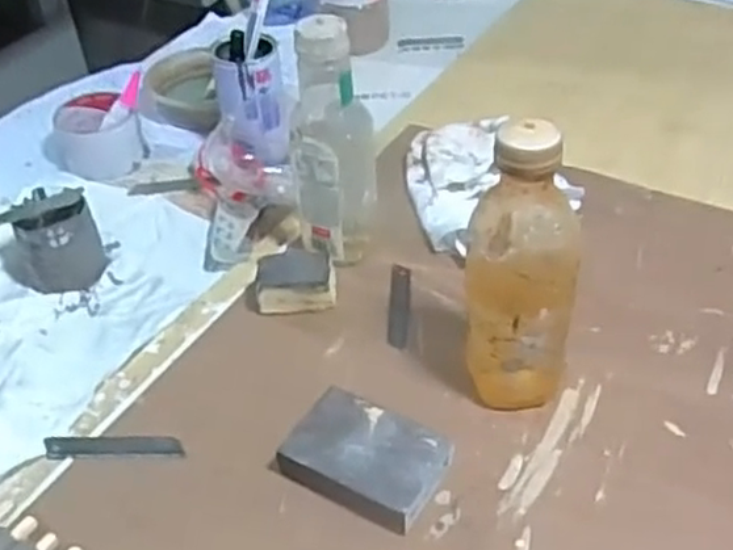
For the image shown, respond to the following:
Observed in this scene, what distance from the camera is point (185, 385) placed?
675 millimetres

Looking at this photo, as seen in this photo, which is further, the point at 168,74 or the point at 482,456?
the point at 168,74

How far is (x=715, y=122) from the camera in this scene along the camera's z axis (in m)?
0.930

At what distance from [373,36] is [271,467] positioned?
26.48 inches

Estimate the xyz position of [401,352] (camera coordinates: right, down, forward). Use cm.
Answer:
(2.7, 6.1, 68.7)

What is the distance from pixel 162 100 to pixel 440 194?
1.223 ft

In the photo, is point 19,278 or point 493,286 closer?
point 493,286

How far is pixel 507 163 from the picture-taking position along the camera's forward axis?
52.3cm

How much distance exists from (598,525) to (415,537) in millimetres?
118

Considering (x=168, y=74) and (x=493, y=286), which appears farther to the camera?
(x=168, y=74)

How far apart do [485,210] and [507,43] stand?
0.627 meters

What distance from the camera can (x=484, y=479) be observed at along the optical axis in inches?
23.05

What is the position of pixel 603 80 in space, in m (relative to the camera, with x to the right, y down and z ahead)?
(0.277, -0.227, 1.030)

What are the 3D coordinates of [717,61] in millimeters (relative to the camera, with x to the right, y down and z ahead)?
(429, -261, 1073)

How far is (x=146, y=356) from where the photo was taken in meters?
0.700

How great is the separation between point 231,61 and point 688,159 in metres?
0.461

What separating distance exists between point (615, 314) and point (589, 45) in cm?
52.0

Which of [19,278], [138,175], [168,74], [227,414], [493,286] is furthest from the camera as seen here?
[168,74]

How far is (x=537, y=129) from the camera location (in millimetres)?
520

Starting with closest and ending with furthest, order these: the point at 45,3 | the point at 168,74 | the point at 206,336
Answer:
the point at 206,336
the point at 168,74
the point at 45,3

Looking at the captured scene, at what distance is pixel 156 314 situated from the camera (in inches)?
29.70

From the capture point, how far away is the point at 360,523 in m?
0.565

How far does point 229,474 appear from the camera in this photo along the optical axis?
60.0 cm
